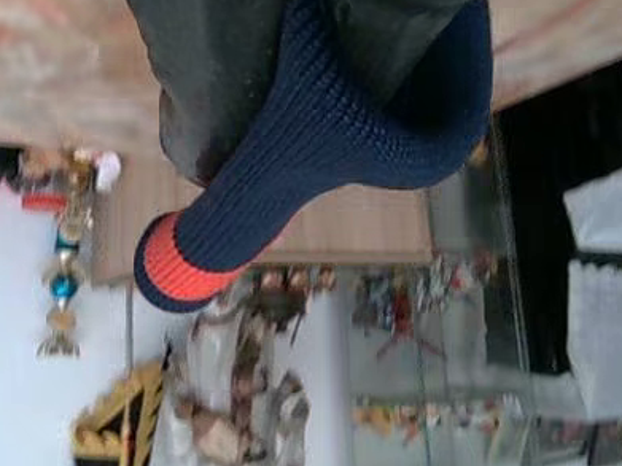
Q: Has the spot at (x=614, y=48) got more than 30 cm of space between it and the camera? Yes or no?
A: yes
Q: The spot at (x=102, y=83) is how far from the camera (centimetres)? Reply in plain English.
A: The distance between the lens and the spot at (x=102, y=83) is 65.1 cm.
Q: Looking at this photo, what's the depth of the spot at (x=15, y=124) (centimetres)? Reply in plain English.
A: Seen from the camera, the spot at (x=15, y=124) lies at a depth of 77.4 cm.
